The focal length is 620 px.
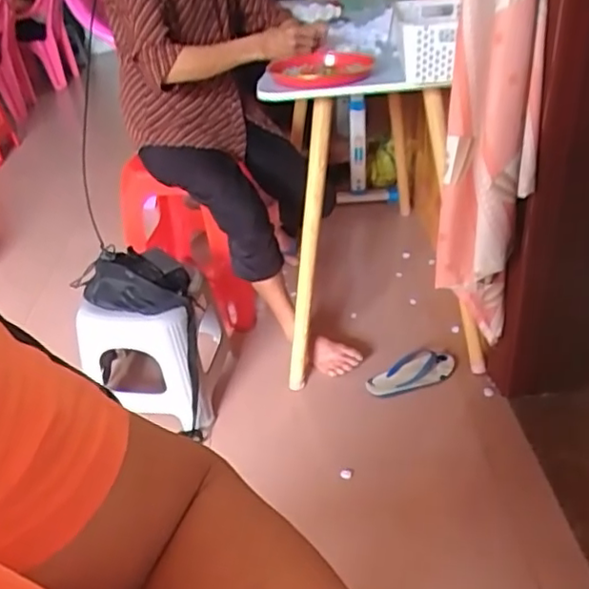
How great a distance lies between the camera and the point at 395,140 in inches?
96.81

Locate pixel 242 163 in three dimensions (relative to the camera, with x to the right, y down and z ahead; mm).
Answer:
(-132, -332, 1571)

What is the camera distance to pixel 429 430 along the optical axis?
1.43 metres

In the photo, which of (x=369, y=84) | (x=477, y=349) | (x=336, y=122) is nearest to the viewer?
(x=369, y=84)

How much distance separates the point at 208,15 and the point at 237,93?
0.18m

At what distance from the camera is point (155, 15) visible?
1.26 m

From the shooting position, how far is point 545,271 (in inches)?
51.84

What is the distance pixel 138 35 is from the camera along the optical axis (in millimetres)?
1297

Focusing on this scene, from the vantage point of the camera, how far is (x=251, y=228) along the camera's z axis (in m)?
1.42

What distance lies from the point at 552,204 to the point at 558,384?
47.5cm

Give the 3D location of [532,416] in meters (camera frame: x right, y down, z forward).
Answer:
(0.546, 0.281, 1.423)

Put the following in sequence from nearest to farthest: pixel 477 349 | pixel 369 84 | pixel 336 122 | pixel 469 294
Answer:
pixel 369 84 < pixel 469 294 < pixel 477 349 < pixel 336 122

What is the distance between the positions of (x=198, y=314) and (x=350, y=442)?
1.529 feet

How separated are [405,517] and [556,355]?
0.51 meters

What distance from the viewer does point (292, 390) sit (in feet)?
5.20

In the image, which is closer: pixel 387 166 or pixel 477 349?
pixel 477 349

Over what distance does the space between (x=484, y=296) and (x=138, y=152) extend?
89.7cm

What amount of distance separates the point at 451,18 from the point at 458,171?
30.0cm

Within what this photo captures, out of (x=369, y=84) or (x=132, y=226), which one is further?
(x=132, y=226)

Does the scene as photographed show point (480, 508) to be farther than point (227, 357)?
No

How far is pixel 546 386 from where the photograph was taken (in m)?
1.48

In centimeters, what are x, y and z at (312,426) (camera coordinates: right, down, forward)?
(4.3, 32.3, 151.8)

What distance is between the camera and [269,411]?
1550 millimetres
